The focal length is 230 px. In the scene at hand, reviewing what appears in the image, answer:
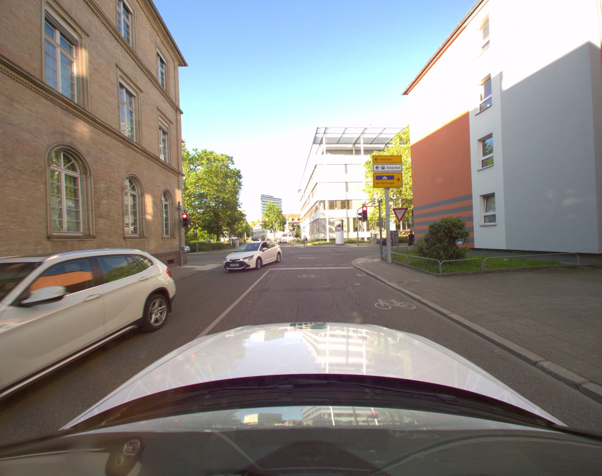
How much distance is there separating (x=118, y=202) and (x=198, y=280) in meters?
4.47

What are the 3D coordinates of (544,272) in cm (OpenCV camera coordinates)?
(740, 110, 695)

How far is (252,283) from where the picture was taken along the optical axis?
776cm

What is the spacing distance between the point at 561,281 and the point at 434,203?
32.0 ft

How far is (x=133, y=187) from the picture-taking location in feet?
34.9

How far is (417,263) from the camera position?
31.1 ft

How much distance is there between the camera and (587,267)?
7378 mm

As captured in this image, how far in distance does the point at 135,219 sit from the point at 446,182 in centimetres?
1709

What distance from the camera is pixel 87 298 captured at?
2840 mm

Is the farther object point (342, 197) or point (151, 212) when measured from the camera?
point (342, 197)

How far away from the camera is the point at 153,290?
13.2 ft

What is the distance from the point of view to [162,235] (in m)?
12.5

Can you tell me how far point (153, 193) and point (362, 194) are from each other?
41987 millimetres

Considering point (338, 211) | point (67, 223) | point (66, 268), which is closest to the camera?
point (66, 268)

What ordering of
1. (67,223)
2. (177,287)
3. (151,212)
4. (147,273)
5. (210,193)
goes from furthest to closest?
(210,193)
(151,212)
(67,223)
(177,287)
(147,273)

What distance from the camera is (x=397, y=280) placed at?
24.8 ft

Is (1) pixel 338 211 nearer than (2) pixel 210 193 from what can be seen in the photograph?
No

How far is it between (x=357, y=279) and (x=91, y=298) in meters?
7.06

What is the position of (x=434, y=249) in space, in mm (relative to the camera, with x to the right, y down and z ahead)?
(5192, 516, 9035)

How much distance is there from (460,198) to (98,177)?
1682 centimetres

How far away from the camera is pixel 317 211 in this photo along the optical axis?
1899 inches

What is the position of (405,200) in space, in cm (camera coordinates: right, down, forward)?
(1637, -580, 3668)

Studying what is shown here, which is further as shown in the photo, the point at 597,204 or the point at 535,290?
the point at 597,204
